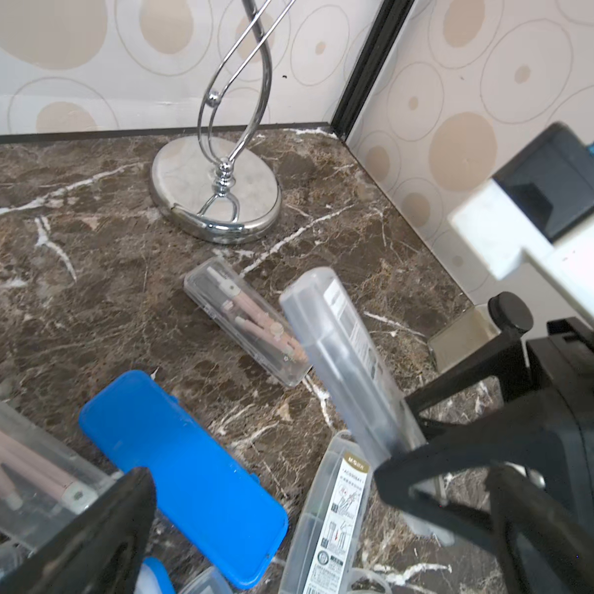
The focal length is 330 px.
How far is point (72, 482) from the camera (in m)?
0.206
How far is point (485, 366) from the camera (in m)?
0.170
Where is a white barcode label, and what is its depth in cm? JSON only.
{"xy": [328, 564], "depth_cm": 23.0}
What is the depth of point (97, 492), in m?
0.209
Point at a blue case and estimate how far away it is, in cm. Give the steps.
Location: (216, 504)
Edge pixels: (104, 389), (271, 559)
Apparent span = sqrt((271 - 104)^2 + (559 - 389)^2) = 238 px
True span: about 15.6 cm
Depth = focal length * true span / apparent span = 330 * 15.6 / 238 = 21.6 cm
